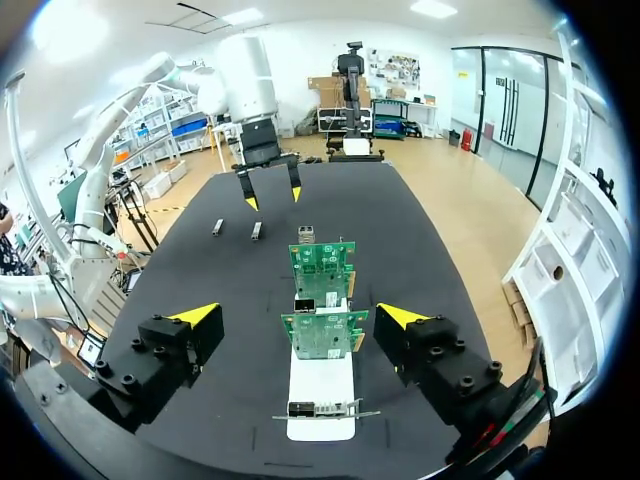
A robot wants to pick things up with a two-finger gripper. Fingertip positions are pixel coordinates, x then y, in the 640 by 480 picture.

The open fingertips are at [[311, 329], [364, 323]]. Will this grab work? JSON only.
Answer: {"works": false, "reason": "finger_hits_object"}

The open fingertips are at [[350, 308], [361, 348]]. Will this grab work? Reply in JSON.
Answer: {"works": true}

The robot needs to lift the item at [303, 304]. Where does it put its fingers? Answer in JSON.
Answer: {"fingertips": [[276, 322], [373, 324]]}

